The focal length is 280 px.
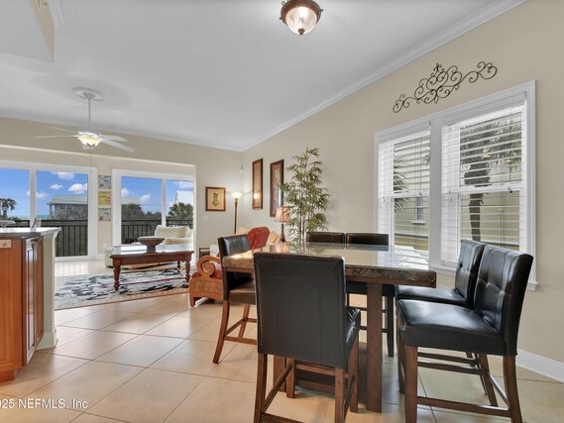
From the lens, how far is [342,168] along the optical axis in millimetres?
3746

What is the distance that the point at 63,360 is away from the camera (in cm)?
225

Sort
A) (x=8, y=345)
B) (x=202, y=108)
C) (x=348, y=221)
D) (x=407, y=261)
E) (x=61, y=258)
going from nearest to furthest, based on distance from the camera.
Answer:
(x=407, y=261)
(x=8, y=345)
(x=348, y=221)
(x=202, y=108)
(x=61, y=258)

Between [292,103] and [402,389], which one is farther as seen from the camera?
[292,103]

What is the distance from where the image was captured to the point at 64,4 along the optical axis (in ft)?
7.55

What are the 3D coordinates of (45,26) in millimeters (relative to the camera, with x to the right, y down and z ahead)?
(-1817, -1427, 2227)

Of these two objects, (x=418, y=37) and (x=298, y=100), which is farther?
(x=298, y=100)

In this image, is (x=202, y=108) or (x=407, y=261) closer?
(x=407, y=261)

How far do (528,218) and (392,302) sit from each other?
117cm

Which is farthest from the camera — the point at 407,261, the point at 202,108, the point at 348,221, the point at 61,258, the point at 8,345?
the point at 61,258

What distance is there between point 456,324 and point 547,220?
1.26m

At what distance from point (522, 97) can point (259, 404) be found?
2669 millimetres

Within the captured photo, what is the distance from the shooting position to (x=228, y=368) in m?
2.09

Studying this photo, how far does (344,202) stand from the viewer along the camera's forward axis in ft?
12.2

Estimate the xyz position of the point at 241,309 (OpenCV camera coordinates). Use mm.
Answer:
(-489, 1198, 3412)

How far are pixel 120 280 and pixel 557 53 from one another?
5.90 meters

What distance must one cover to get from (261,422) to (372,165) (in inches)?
109

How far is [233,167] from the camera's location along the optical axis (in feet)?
22.5

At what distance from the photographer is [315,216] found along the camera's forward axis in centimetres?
393

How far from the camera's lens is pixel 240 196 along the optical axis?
666 centimetres

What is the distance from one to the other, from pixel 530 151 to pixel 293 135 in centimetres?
351

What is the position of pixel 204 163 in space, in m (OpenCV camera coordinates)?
(-1.77, -1.10, 6.50)

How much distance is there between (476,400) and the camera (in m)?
1.64
